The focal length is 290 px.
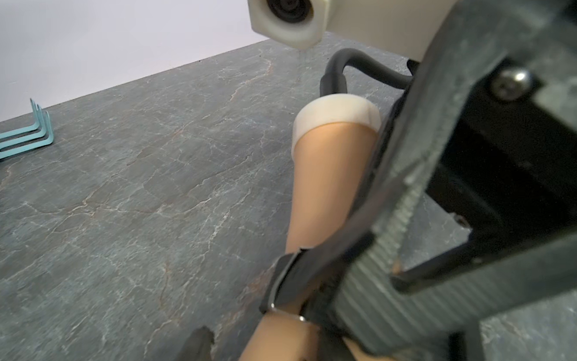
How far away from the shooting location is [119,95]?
0.402 m

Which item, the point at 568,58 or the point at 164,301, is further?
the point at 164,301

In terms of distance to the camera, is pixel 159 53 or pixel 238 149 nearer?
pixel 238 149

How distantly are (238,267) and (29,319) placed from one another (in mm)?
121

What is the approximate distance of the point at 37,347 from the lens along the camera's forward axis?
0.140m

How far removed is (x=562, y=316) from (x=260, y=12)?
20.2 cm

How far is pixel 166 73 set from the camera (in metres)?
0.475

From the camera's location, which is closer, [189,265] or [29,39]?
[189,265]

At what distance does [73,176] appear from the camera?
25.4 centimetres

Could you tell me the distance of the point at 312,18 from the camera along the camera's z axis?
101mm

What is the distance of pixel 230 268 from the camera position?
18.2cm

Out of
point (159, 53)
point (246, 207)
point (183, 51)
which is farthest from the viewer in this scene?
point (183, 51)

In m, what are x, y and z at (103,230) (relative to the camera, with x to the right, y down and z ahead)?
(-0.138, 0.035, 0.204)

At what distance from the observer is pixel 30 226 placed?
8.06 inches

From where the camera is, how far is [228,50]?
59.4 cm

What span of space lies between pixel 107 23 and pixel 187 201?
0.362 metres

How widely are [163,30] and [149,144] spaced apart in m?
0.286

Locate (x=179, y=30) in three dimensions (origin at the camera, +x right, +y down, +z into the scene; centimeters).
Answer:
(-19.7, -25.2, 50.3)

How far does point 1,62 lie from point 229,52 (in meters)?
0.352

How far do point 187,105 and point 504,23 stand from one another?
0.363 metres

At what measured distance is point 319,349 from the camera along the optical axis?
8.0cm

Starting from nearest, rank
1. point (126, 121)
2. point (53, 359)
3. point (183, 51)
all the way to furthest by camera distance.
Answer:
point (53, 359) → point (126, 121) → point (183, 51)

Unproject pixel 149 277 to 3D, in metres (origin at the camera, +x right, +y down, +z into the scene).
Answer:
(-0.087, 0.057, 0.175)
